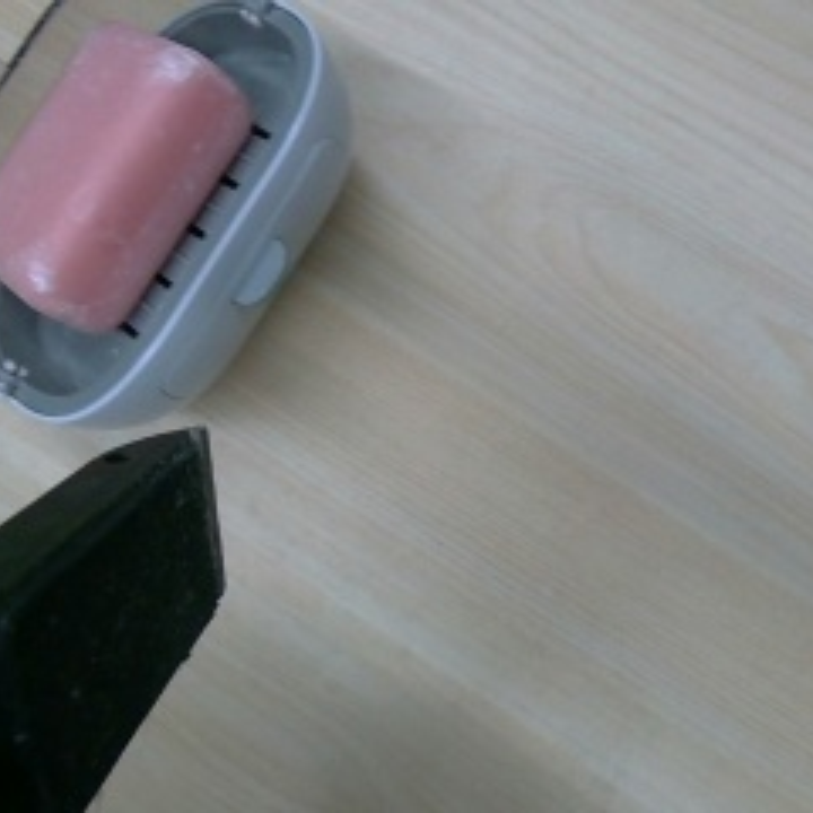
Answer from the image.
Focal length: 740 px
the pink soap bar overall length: 7.6 cm
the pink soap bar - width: 4.7 cm
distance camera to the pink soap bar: 18.4 cm
